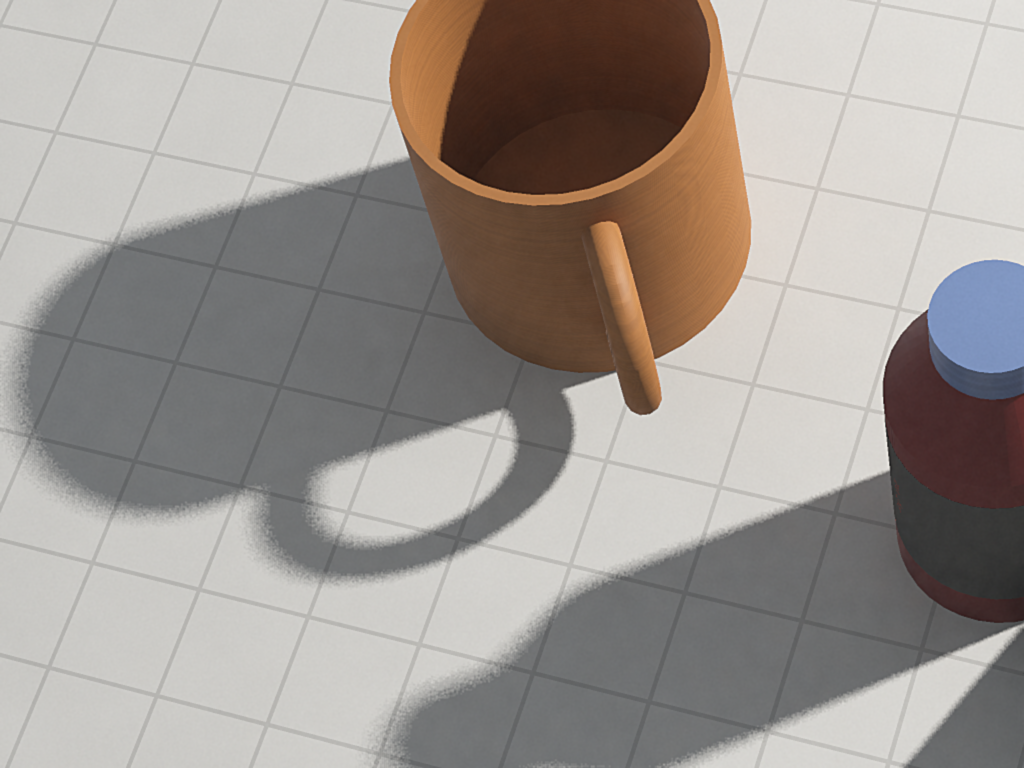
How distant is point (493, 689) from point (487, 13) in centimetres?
18.1

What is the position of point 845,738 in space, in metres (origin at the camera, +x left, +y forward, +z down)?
(-0.085, 0.810, 0.090)

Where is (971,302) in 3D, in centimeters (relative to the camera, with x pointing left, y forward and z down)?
(-10.6, 73.5, -1.9)

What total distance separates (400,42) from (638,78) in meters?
0.090

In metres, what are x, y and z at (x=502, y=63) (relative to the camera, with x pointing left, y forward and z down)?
(0.003, 0.877, -0.088)

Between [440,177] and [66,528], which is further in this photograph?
[66,528]

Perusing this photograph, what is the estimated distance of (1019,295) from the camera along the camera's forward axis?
73.4cm

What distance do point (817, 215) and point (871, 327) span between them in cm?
3.9

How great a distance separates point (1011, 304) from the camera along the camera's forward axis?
0.734m

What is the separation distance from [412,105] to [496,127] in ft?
0.215

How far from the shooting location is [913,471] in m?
0.765

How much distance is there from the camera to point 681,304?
85.5 centimetres

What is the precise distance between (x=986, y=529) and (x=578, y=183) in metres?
0.183

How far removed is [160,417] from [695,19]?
18.8 centimetres

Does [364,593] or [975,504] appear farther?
[364,593]

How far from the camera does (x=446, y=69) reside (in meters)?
0.857

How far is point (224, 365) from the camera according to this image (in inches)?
35.07

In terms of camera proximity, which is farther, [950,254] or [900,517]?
[950,254]

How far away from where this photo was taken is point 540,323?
0.852 metres

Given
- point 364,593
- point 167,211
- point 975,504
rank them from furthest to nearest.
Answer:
1. point 167,211
2. point 364,593
3. point 975,504

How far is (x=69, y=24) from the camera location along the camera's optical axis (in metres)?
0.956

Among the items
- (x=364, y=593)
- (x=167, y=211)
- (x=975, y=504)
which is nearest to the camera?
(x=975, y=504)

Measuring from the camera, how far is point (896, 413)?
760 mm
